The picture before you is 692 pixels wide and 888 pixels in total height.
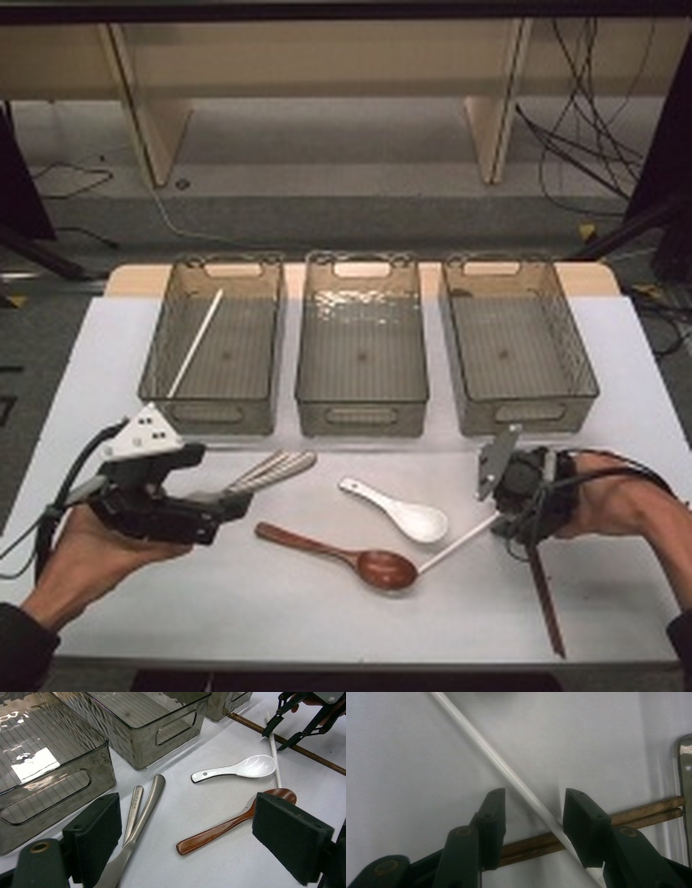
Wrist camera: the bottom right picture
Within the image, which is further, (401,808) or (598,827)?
(401,808)

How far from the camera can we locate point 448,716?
0.336 ft

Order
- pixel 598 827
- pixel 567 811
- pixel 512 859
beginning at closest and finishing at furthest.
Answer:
pixel 598 827
pixel 567 811
pixel 512 859

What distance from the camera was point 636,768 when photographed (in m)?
0.12

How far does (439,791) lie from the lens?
10.4 cm

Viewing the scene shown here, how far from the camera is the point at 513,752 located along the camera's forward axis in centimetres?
10.9

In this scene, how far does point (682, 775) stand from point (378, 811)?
0.644ft

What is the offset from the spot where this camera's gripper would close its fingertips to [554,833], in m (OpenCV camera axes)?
(0.014, 0.022, 0.003)

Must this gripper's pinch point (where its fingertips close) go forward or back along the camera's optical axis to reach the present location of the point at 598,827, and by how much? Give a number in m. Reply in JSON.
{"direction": "back", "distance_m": 0.046}

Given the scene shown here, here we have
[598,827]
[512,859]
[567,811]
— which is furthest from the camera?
[512,859]

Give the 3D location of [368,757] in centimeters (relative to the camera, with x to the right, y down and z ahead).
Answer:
(-8.3, -1.8, 9.7)

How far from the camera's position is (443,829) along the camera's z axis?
0.347 ft

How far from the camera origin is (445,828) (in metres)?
0.11

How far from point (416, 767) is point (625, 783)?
13.4 centimetres

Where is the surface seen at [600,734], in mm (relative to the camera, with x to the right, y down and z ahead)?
(55, -37, 117)

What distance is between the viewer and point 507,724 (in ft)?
0.35

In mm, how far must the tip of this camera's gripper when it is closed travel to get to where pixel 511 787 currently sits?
16

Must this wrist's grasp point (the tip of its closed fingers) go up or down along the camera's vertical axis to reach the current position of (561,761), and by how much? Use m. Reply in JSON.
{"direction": "up", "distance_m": 0.025}

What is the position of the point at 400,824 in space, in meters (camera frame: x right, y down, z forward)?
(-0.069, 0.020, 0.102)

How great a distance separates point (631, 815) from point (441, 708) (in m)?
0.14

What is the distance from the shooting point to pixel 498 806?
0.251 ft

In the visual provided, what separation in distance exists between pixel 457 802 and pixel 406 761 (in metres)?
0.04

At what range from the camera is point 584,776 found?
0.12 metres

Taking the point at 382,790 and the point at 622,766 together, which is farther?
the point at 622,766

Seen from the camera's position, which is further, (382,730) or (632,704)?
(632,704)

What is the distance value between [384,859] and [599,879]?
11.2cm

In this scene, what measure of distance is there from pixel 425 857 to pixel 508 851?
0.06m
